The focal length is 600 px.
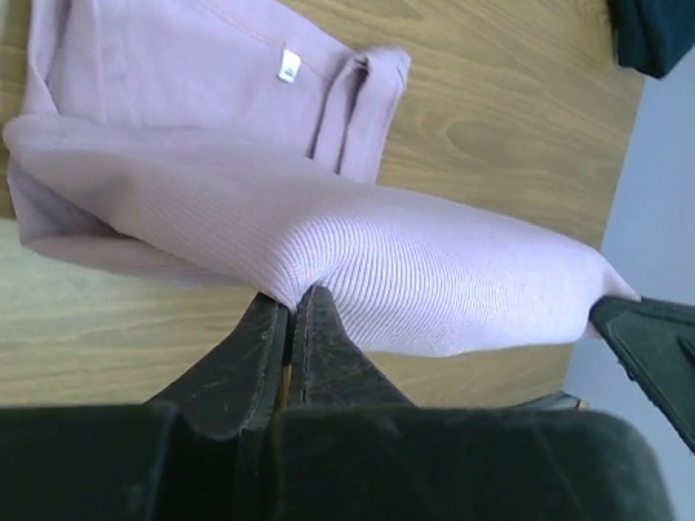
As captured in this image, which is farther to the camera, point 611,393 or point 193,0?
point 611,393

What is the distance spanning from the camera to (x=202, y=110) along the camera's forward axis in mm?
294

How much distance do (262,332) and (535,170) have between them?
1.657ft

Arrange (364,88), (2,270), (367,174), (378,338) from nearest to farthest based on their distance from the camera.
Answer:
(378,338), (2,270), (364,88), (367,174)

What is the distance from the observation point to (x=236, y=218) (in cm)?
14.0

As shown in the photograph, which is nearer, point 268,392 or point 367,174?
point 268,392

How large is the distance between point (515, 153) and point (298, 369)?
0.48 meters

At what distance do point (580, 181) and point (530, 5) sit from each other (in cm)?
22.1

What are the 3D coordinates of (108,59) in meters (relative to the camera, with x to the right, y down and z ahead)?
(-0.101, -0.085, 0.246)

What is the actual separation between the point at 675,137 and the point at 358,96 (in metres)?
0.52

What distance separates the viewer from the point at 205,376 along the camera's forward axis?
0.09 m

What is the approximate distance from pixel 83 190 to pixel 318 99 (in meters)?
0.18

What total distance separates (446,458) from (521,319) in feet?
0.58

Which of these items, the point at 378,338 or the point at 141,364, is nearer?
the point at 378,338

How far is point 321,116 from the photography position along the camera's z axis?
352 mm

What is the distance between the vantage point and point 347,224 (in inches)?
5.72

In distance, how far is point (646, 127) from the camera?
2.382 ft

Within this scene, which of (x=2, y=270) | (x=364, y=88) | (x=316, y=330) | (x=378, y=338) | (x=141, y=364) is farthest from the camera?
(x=364, y=88)

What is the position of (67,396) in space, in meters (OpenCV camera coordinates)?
(-0.135, 0.065, 0.286)

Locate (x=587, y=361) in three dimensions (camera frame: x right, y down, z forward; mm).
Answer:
(307, 129, 790)

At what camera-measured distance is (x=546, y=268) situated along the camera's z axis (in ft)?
0.70

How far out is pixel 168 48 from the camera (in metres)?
0.27

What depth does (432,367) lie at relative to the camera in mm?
524
